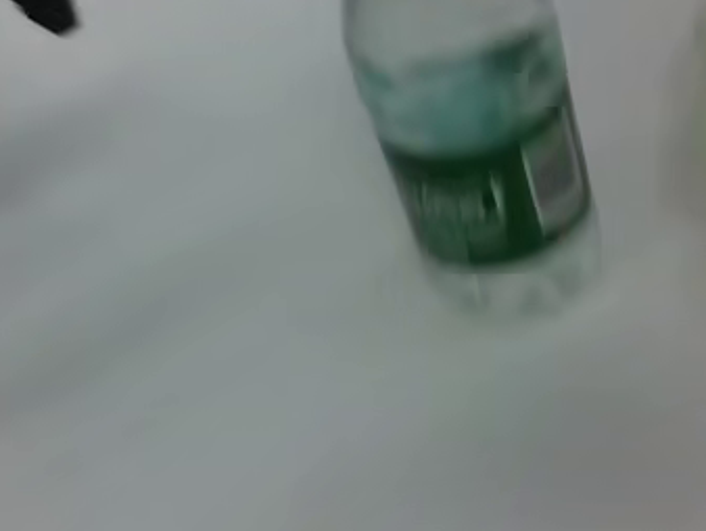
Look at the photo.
- the bottle located at <475, 116> z distance from camera (millimetres): 356
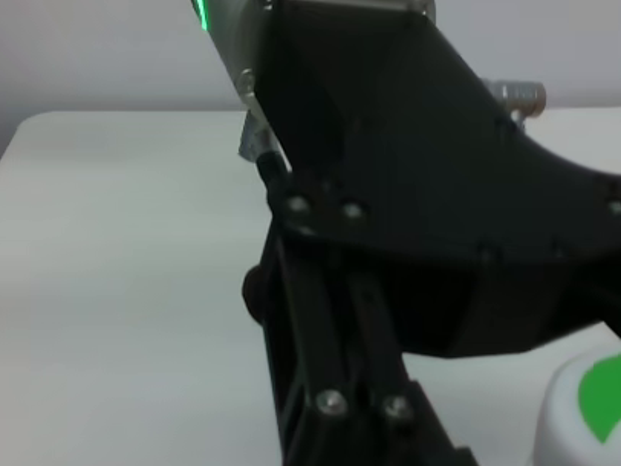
- the spot at pixel <40, 43> z distance from camera (millimetres): 696
